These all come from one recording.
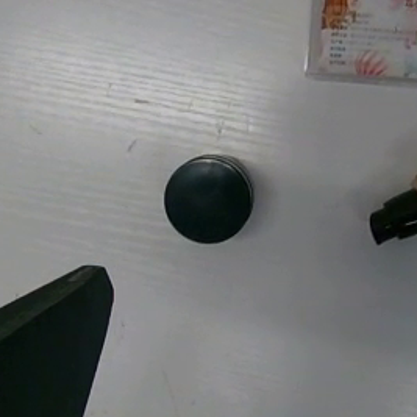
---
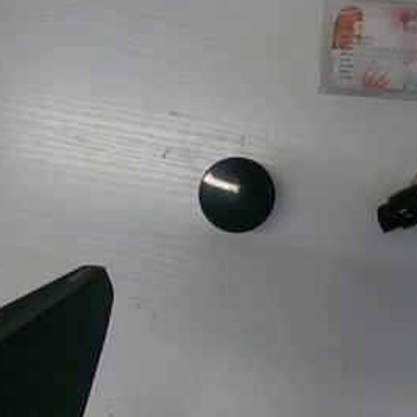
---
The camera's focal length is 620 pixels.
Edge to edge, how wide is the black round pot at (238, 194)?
4.5 cm wide.

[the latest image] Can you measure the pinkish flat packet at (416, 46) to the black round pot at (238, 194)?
Close to 14.8 cm.

